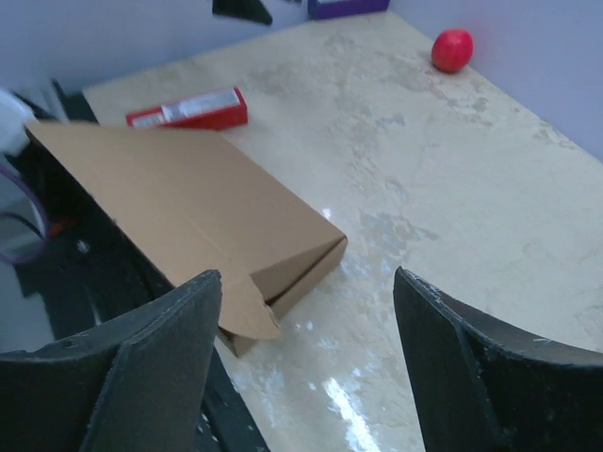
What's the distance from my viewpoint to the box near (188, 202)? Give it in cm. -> 37.5 cm
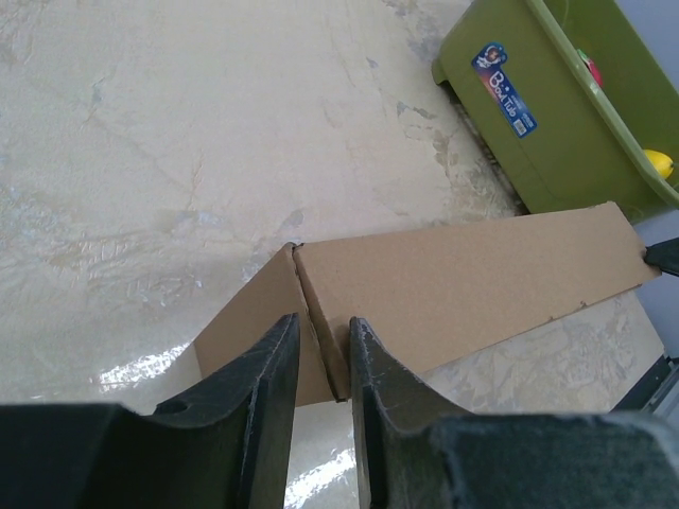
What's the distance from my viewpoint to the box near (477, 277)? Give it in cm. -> 19.9 cm
